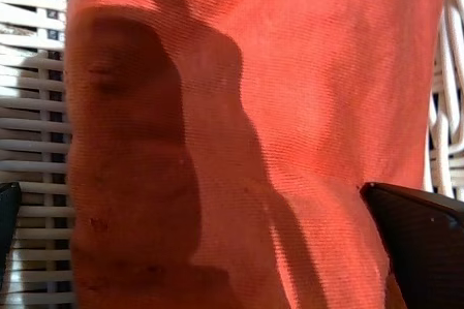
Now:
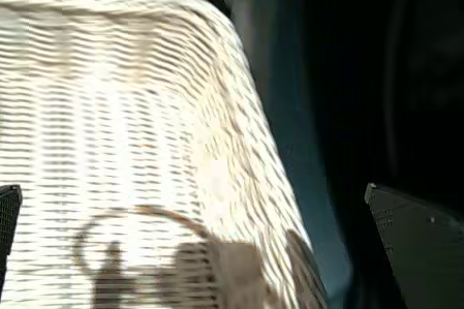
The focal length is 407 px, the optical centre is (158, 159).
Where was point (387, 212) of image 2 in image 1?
on the gripper
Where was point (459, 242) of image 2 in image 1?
on the gripper
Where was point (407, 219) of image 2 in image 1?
on the gripper
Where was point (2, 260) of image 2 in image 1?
on the gripper
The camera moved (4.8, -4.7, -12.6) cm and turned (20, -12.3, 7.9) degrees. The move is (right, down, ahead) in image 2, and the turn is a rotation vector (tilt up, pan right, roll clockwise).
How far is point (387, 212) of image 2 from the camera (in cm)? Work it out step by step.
Same point in image 1: it moves with the camera, so can't triangulate
Depth by eye: about 9.8 cm
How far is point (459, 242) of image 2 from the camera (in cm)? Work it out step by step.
Same point in image 1: it moves with the camera, so can't triangulate
Depth by eye: about 7.7 cm
